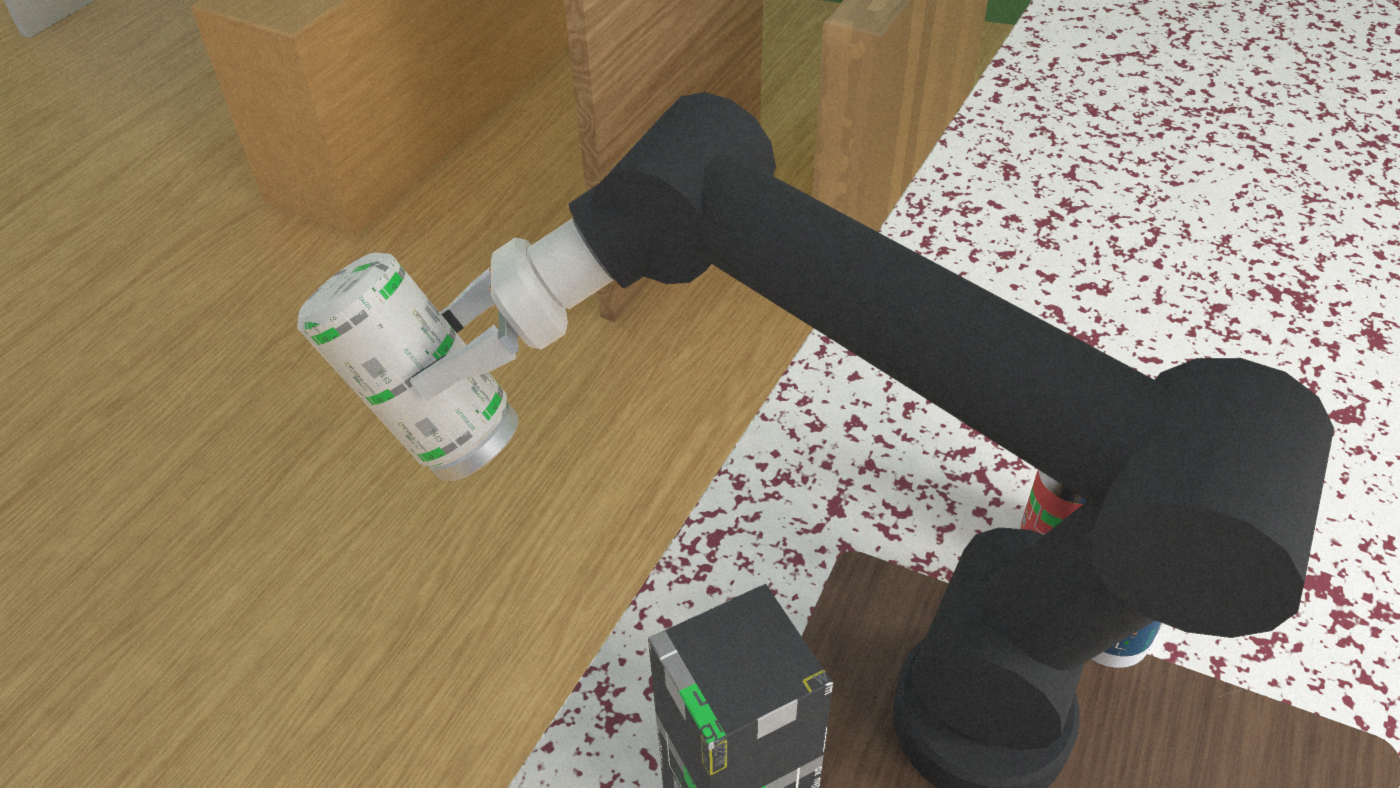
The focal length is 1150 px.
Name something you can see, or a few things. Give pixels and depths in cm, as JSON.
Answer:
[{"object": "jar", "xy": [394, 347], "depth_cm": 73.7}]

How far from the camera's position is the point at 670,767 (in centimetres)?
66.8

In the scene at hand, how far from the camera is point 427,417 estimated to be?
2.493ft

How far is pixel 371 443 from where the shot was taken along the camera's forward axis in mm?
1822

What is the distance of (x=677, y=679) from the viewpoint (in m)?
0.571

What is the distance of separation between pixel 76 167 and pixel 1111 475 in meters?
2.369

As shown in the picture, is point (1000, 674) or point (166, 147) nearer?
point (1000, 674)

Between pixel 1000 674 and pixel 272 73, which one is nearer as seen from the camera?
pixel 1000 674

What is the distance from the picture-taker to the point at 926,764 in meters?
0.719

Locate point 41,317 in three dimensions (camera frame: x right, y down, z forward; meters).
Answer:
(-1.162, -0.135, 2.036)

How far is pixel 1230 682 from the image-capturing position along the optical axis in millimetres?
777

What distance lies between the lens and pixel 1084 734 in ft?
2.473

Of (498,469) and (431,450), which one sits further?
(498,469)

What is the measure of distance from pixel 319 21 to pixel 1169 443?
1.744m

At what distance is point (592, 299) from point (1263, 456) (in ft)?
5.309

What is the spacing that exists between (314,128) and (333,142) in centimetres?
4.1

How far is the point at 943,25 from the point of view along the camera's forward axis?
75.10 inches

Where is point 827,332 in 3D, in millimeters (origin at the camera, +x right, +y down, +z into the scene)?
(72, -35, 656)
